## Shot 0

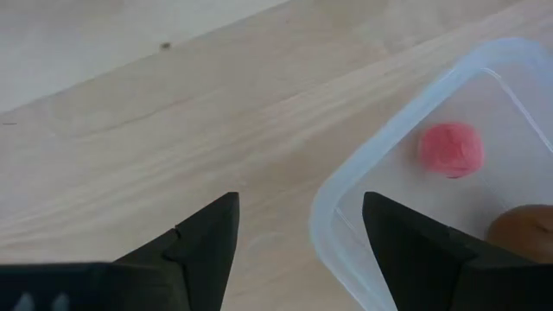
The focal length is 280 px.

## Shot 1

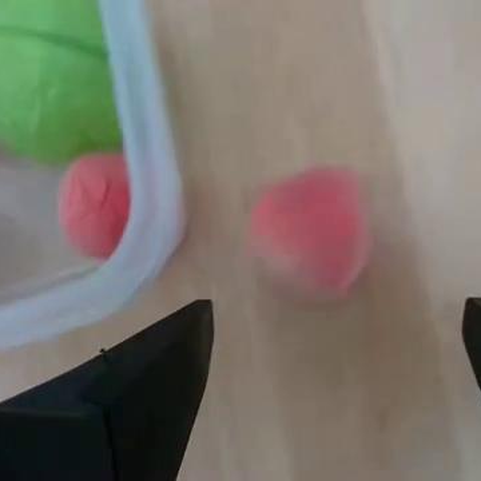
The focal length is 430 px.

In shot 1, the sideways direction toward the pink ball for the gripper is left.
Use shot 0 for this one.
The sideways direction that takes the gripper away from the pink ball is left.
